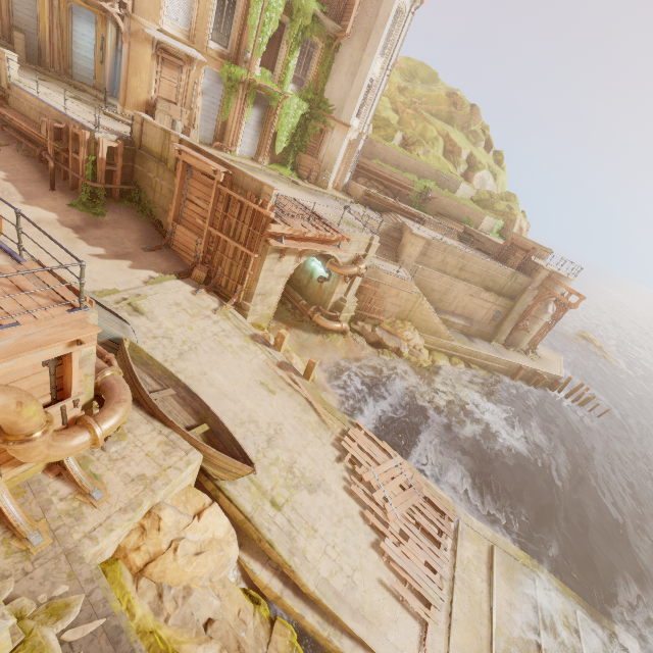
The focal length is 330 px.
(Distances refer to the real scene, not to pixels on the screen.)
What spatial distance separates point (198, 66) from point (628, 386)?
55983 millimetres

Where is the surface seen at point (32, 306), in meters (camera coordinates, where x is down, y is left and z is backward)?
(-0.34, 4.99, -5.54)

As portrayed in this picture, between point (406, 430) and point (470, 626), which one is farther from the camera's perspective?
point (406, 430)

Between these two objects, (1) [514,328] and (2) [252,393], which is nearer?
(2) [252,393]

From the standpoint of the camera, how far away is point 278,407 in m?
12.3

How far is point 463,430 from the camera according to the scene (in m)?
18.9

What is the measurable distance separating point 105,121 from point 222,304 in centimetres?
1101

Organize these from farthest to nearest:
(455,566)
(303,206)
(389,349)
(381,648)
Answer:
(389,349) → (303,206) → (455,566) → (381,648)

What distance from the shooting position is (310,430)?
12375 mm

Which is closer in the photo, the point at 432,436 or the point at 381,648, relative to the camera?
the point at 381,648

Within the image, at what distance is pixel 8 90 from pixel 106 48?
26.8ft

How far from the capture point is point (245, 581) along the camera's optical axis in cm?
858

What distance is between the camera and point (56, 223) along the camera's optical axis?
13.4m

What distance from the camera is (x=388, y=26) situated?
799 inches

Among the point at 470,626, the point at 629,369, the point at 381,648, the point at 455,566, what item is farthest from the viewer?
the point at 629,369

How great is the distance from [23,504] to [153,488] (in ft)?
7.01

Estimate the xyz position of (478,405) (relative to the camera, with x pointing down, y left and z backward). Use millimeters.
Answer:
(5370, -10289, -22172)

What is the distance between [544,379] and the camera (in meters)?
26.9

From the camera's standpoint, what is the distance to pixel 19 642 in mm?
4637

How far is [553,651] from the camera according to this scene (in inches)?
413

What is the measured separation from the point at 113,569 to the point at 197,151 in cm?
1452

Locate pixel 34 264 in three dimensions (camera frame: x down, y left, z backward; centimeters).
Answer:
(-121, 574, -641)

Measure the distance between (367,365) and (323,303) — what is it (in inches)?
186
